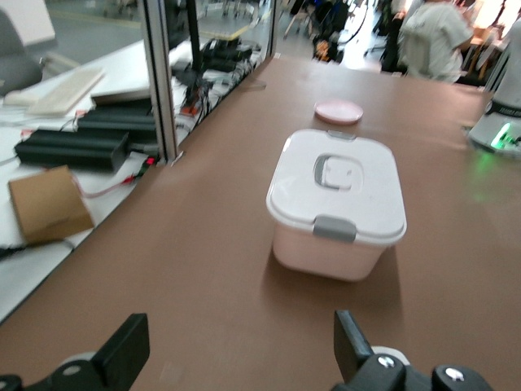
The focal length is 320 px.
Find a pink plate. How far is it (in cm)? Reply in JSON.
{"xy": [338, 112], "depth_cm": 119.4}
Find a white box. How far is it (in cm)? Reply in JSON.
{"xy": [338, 195], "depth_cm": 54.5}
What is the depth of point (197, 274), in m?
0.588
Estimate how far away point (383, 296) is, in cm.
57.7
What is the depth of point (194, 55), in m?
1.371
